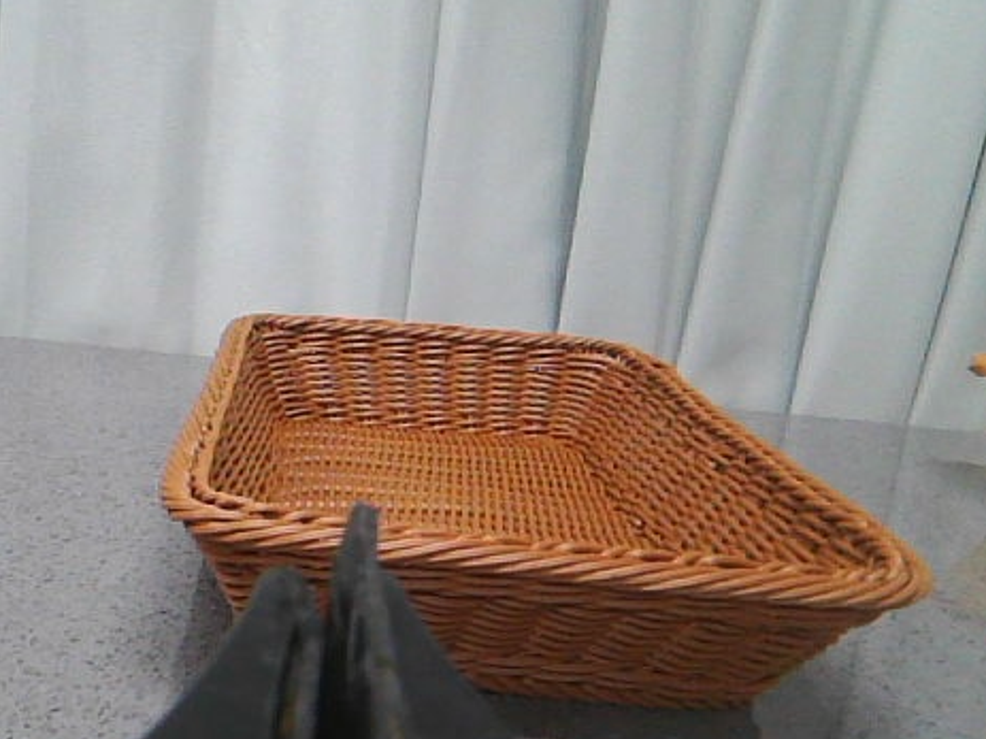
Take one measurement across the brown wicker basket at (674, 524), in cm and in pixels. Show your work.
Real size ≈ 23.8 cm
Opposite edges: (165, 478), (907, 549)
Apparent size = √((907 − 165)² + (549 − 478)²) = 745 px
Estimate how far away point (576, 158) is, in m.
0.758
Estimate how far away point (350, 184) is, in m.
0.759
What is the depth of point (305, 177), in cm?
75.9
